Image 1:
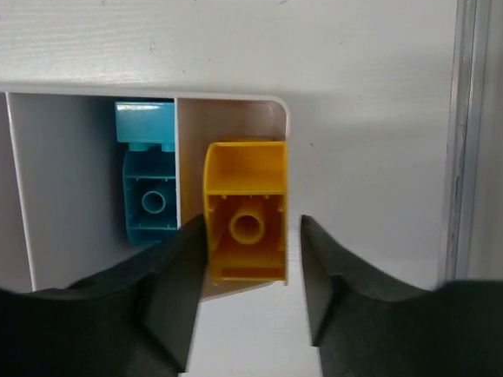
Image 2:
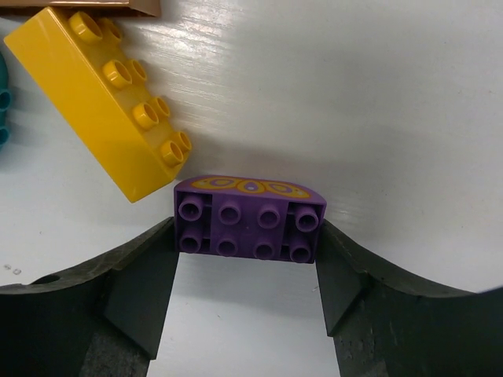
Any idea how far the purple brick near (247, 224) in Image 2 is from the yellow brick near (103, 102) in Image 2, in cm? 6.9 centimetres
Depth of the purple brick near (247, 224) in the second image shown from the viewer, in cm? 12.8 centimetres
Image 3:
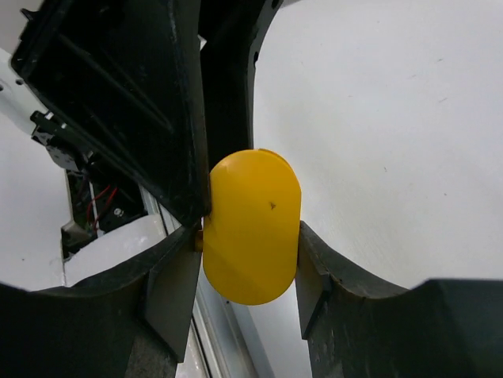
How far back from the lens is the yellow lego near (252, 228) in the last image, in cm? 12.2 centimetres
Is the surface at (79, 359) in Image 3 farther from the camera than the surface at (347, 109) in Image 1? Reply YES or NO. NO
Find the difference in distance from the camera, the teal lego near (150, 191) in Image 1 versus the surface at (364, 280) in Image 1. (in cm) 11.5 centimetres
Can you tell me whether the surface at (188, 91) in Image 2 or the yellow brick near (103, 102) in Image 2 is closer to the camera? the yellow brick near (103, 102) in Image 2
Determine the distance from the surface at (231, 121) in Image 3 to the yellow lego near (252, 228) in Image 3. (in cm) 7.1 centimetres
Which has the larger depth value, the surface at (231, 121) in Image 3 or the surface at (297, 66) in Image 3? the surface at (297, 66) in Image 3
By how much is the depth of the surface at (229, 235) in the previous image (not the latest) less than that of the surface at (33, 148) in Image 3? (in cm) 43.2 centimetres
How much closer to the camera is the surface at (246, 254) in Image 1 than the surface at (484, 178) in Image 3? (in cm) 23.8 centimetres
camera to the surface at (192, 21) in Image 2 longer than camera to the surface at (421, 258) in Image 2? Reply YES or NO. NO
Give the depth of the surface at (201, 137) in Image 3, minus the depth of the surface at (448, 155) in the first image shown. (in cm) -11.9 centimetres
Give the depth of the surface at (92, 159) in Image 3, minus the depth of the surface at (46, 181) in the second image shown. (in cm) 27.0 centimetres
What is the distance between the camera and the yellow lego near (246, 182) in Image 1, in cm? 13.4 centimetres
